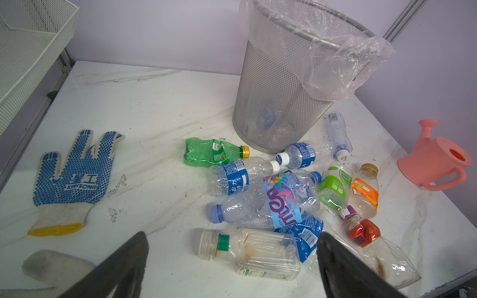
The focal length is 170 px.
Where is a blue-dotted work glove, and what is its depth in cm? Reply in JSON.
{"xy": [68, 190], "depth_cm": 30.6}
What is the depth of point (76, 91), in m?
0.449
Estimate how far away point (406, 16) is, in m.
0.650
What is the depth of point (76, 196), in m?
0.303
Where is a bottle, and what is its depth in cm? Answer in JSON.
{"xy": [260, 253], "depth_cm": 27.4}
